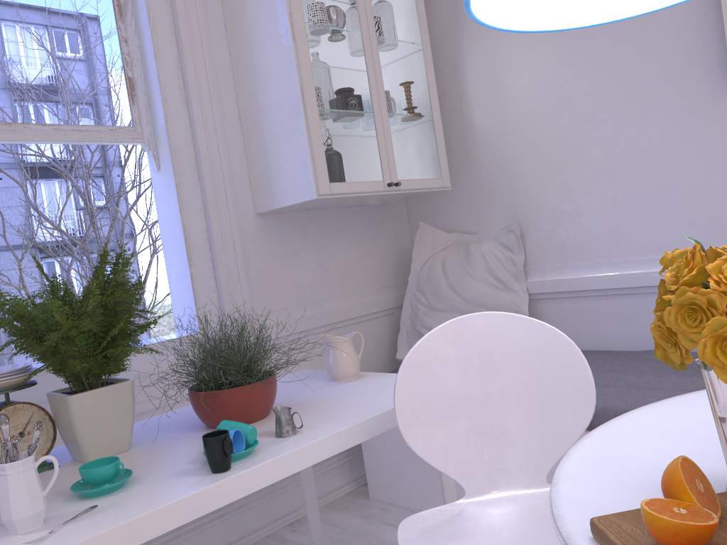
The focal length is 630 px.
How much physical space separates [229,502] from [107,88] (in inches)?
67.7

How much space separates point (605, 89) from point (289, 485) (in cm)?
202

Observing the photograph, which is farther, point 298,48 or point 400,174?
point 400,174

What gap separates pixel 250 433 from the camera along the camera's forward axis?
4.58ft

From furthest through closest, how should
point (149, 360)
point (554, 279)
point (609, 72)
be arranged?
point (554, 279), point (609, 72), point (149, 360)

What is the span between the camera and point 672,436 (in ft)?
3.54

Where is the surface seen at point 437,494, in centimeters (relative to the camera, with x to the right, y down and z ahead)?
(28, 83, 235)

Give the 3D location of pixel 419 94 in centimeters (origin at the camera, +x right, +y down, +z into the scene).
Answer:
(25, -78, 276)

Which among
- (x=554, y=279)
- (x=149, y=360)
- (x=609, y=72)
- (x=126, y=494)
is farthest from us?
(x=554, y=279)

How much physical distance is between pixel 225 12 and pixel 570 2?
166 cm

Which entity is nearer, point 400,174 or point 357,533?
point 357,533

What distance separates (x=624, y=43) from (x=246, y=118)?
1484mm

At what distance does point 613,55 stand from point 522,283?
0.99 m

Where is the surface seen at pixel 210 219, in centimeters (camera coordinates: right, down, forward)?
(-59, -20, 243)

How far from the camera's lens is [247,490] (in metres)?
1.28

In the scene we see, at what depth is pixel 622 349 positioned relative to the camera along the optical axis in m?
2.54

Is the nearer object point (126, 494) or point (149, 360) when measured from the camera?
point (126, 494)

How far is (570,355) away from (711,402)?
571mm

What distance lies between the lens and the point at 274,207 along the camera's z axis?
2.48 m

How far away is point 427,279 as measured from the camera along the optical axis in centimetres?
292

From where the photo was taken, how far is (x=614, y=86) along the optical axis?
2.43 metres

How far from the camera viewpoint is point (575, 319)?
2670 mm

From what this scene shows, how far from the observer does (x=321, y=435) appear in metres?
1.45
